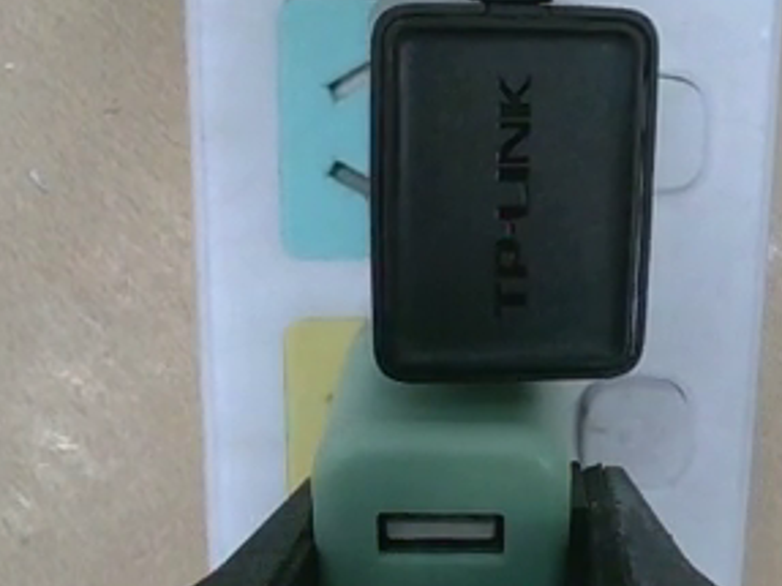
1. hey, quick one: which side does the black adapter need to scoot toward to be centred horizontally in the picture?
left
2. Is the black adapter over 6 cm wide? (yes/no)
No.
